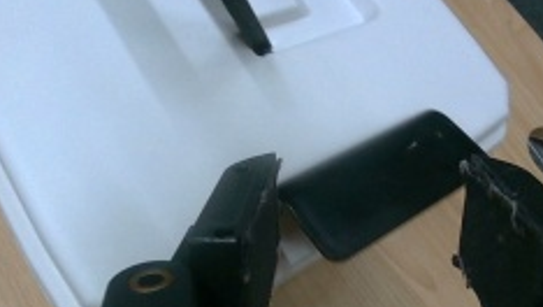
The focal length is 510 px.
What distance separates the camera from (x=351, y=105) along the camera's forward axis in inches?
6.76

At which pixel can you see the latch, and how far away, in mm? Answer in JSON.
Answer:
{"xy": [377, 184], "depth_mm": 141}

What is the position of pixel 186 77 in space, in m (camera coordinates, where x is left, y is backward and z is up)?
(0.026, -0.162, 0.023)

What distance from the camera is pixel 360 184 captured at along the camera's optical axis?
0.461 ft

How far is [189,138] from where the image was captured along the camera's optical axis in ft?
0.484

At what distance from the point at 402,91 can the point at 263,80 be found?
0.051 meters

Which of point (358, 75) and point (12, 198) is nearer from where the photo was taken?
point (12, 198)

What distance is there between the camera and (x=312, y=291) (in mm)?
288

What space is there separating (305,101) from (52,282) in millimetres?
93

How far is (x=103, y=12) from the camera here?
0.548 feet

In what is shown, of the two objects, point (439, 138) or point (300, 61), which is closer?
point (439, 138)

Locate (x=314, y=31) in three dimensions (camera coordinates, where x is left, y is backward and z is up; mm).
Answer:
(-16, -190, 45)

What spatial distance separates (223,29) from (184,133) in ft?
0.150

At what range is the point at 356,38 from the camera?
18.8cm

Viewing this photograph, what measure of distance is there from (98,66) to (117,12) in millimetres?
22

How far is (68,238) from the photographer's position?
0.114 metres

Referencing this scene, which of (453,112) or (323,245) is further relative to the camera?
(453,112)

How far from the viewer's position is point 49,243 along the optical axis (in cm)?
11.6
